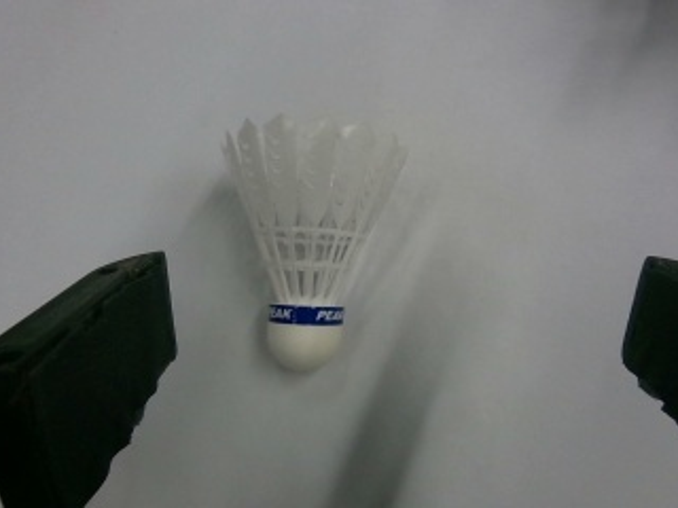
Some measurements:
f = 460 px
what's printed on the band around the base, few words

PEAK in white letters

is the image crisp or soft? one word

Soft

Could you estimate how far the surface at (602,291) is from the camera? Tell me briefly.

180 millimetres, roughly.

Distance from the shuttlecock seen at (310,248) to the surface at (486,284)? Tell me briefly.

Around 76 millimetres, point to point.

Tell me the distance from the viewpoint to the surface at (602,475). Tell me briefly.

Estimated at 159 millimetres.

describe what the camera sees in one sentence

A white shuttlecock with a blue band lies on a plain pale surface between two dark gripper fingers.

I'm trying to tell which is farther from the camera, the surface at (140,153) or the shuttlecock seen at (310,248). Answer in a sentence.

I'd go with the surface at (140,153).

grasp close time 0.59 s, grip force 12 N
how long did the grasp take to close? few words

0.59 s

